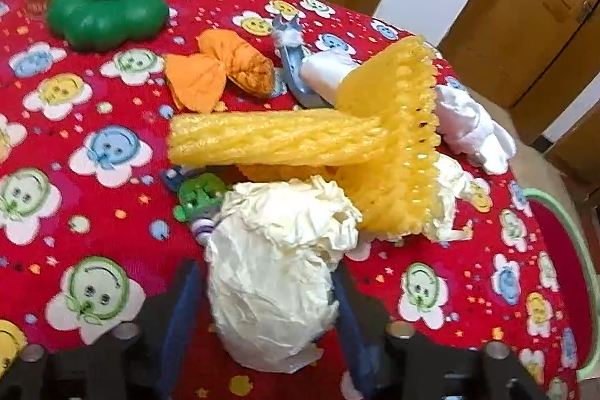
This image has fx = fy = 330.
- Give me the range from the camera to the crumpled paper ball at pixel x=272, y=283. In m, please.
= 0.092
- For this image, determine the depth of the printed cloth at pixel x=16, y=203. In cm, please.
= 12.1
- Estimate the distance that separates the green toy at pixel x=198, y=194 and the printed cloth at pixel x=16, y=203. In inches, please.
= 3.5
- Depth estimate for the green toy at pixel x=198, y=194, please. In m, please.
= 0.136
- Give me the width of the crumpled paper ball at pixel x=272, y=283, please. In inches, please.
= 1.6
